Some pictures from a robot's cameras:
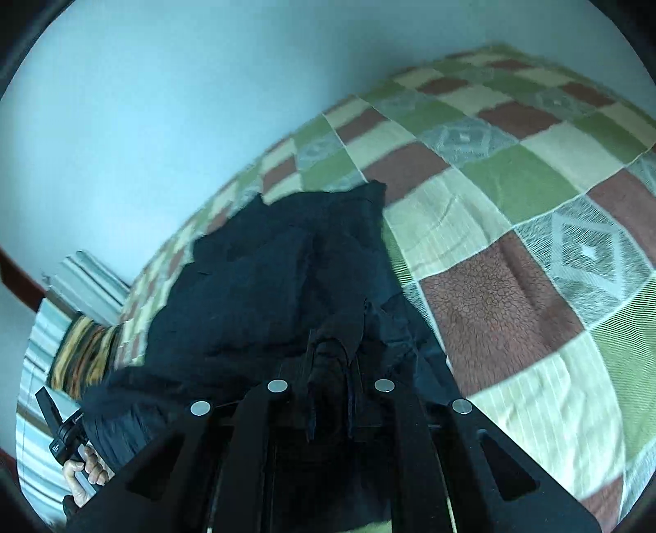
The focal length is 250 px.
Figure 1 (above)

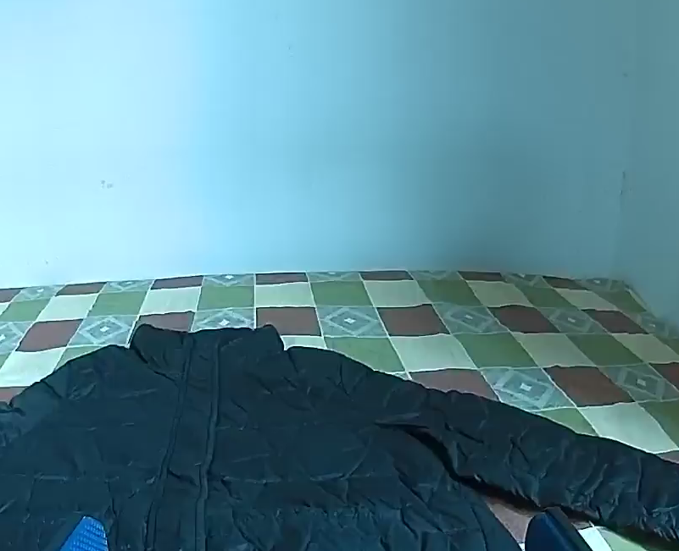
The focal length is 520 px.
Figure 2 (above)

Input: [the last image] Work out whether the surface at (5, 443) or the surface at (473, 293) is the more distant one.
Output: The surface at (473, 293).
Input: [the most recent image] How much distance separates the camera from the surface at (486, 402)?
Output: 22.3 inches.
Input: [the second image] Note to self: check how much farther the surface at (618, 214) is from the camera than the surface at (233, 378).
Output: 19.5 inches.
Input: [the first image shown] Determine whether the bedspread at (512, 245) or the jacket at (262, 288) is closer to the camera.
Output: The bedspread.
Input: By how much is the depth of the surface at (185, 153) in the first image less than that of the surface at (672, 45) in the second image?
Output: 8.7 inches.
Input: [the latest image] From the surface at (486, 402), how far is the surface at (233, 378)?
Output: 11.9 inches.
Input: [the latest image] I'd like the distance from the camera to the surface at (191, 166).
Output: 38.5 inches.
